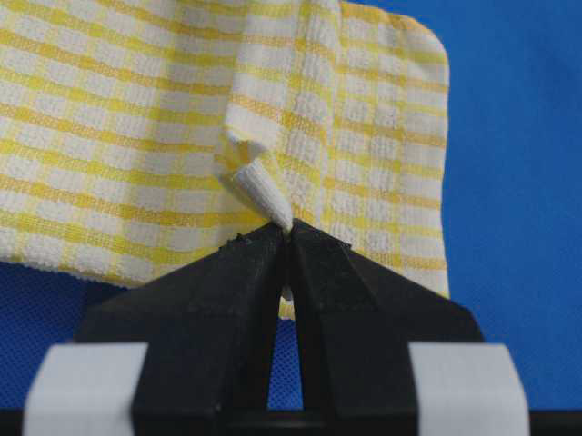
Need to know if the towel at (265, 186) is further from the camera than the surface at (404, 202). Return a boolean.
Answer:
false
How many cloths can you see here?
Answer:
One cloth.
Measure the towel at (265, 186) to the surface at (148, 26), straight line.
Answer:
11.6 cm
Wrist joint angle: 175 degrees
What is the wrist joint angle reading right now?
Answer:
175 degrees.
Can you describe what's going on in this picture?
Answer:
A black gripper with pale grey pads is pinching a fold of a white and yellow checked cloth. The cloth lies on a plain blue surface and is bunched up where the fingers hold it.
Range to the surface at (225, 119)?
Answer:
20.9 cm
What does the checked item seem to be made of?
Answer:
It seems to be made of a soft woven fabric, like terry cotton.
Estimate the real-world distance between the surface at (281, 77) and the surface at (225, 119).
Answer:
2.9 cm
